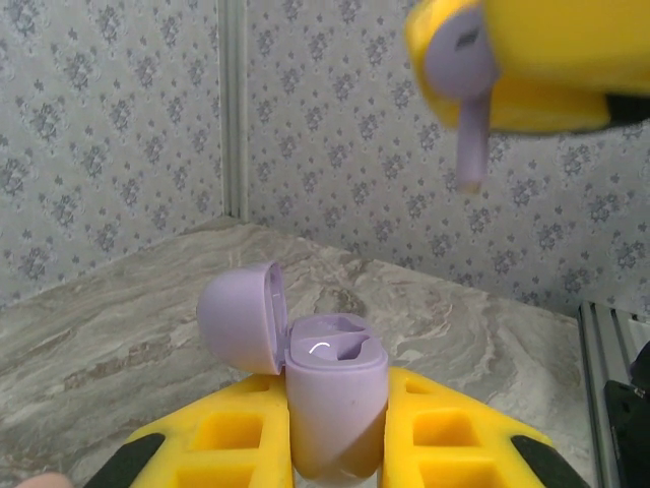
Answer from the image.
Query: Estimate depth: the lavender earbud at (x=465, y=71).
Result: 0.065 meters
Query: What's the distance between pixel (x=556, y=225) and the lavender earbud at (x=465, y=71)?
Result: 0.693 meters
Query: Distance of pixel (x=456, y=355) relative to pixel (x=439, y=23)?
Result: 0.515 meters
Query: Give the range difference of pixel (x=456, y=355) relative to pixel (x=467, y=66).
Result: 0.458 meters
